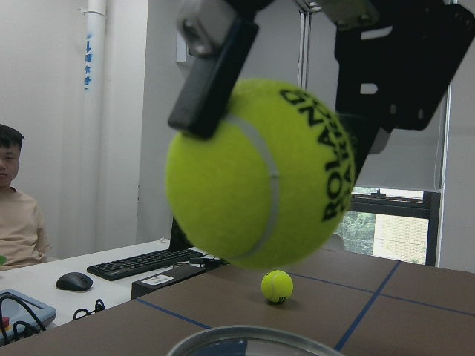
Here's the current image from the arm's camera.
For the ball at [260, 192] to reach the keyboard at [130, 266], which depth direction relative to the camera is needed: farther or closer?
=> farther
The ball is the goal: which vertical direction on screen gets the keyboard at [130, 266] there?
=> up
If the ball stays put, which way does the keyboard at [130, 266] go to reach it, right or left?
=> right
